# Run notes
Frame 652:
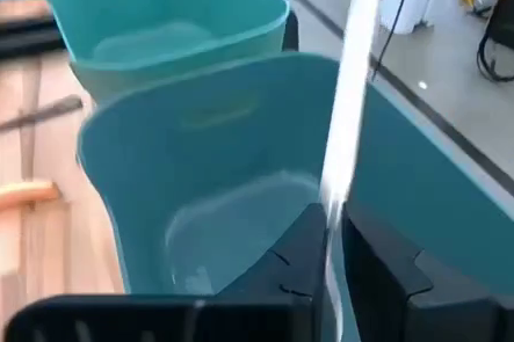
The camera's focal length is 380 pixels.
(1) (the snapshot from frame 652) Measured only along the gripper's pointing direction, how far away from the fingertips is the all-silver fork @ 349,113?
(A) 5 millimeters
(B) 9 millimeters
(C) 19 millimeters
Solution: C
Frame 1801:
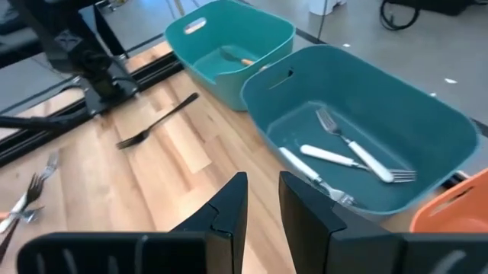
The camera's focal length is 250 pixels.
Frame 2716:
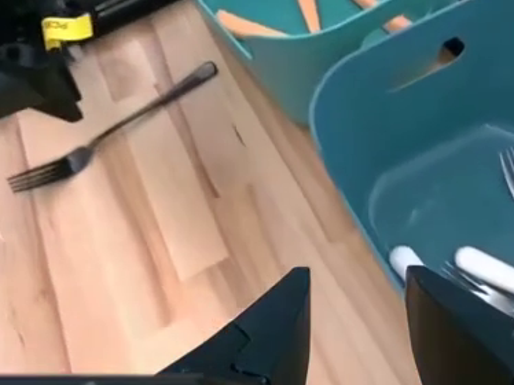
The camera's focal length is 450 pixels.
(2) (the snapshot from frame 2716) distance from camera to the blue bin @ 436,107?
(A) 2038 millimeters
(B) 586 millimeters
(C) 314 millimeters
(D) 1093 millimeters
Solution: C
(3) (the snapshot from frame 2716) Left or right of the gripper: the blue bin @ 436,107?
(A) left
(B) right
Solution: B
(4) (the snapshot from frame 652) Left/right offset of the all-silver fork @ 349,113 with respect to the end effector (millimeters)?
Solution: 5 millimeters to the right
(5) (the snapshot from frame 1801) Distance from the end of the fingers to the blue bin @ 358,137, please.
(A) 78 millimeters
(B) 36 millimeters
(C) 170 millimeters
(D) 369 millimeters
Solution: D
